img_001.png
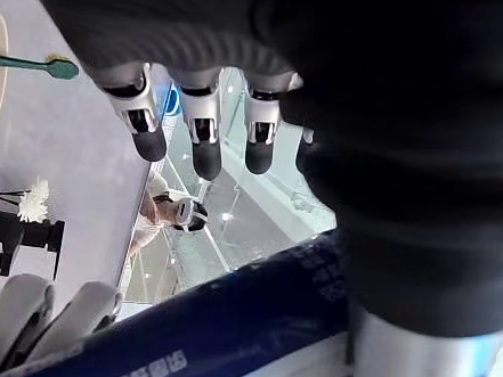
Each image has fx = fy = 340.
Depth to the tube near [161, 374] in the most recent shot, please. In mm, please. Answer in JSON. {"estimate_mm": 62}
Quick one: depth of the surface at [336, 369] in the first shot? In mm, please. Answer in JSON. {"estimate_mm": 68}
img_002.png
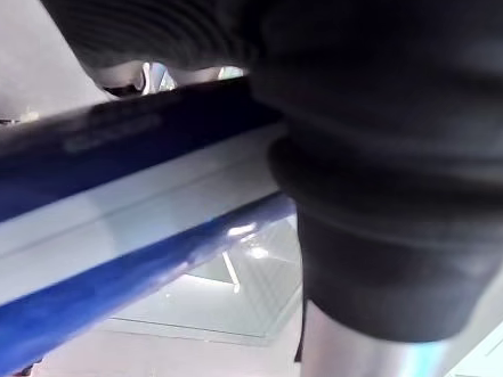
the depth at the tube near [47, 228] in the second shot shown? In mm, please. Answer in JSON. {"estimate_mm": 66}
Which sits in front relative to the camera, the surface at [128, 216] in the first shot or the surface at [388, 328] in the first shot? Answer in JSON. {"estimate": "surface at [388, 328] in the first shot"}
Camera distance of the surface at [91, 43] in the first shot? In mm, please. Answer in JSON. {"estimate_mm": 87}
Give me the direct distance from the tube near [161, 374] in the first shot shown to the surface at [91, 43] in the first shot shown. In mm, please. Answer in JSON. {"estimate_mm": 78}
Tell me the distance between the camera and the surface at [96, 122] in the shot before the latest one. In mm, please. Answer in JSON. {"estimate_mm": 600}
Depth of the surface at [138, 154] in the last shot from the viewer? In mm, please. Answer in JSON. {"estimate_mm": 74}
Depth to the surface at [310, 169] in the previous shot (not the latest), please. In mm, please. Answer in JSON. {"estimate_mm": 67}
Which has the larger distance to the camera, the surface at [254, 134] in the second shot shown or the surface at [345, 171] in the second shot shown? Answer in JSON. {"estimate": "surface at [254, 134] in the second shot shown"}
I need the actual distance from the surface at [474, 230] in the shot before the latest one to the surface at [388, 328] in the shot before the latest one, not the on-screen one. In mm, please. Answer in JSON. {"estimate_mm": 23}
